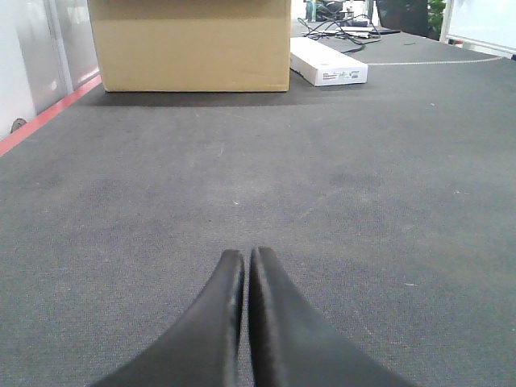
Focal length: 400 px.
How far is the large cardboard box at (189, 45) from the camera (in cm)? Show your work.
Physical size ≈ 44.6 cm
Endpoints: (95, 45), (289, 45)
Size in the image = 289 - 95 = 194 px
Distance from the camera = focal length · physical size / size in the image = 400 · 44.6 / 194 = 92.0 cm
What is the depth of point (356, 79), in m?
1.03
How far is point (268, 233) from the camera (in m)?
0.43
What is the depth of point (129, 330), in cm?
31.1
